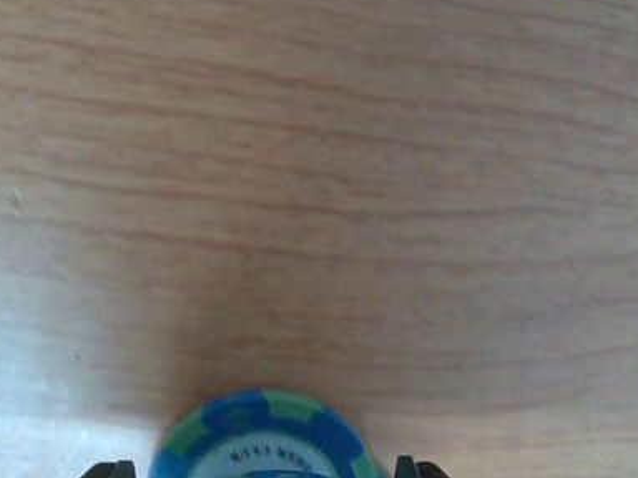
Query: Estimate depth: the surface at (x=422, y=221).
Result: about 4.3 inches
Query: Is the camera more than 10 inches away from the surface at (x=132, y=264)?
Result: nope
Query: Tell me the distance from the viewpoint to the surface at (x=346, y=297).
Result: about 4.3 inches
